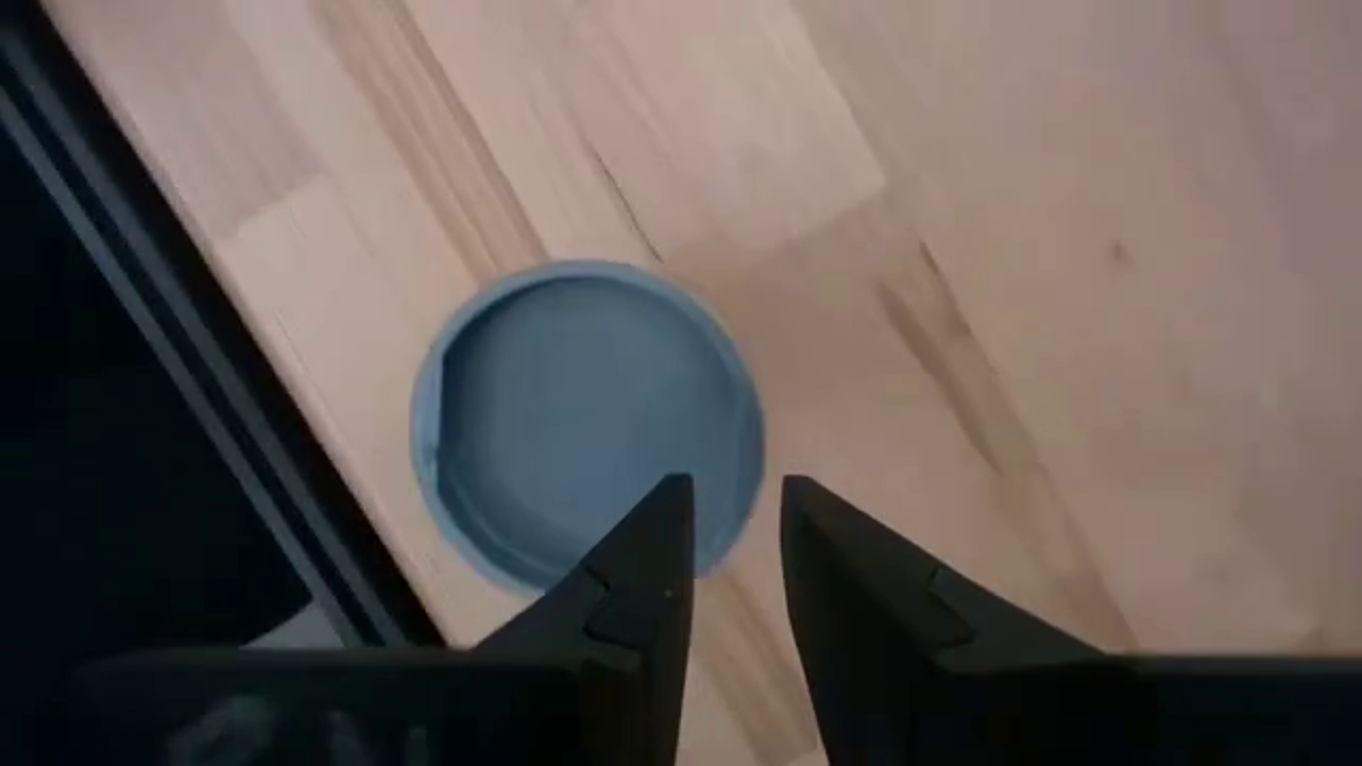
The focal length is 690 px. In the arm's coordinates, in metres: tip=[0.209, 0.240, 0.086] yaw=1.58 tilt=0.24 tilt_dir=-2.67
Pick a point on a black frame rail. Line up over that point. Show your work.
Black frame rail: at (228, 392)
Where the gripper would land: (748, 468)
Gap right in the image ≈ -0.163 m
Gap up in the image ≈ -0.001 m
Image right, in the arm's axes = (cos(yaw), sin(yaw)) = (cos(1.58), sin(1.58)) = (-0.009, 1.000)
Image up, in the arm's axes = (-sin(yaw), cos(yaw)) = (-1.000, -0.009)
Move = gap right × image right + gap up × image up = -0.163 × (-0.009, 1.000) + (-0.001) × (-1.000, -0.009) = (0.002, -0.163) m
Target = tip + move = (0.209, 0.240) + (0.002, -0.163) = (0.211, 0.077) m
Distance to move = √(0.002² + (-0.163)²) = 0.163 m
Lined up to begin with (within 0.02 m)? 0.163 ≥ 0.02, so no
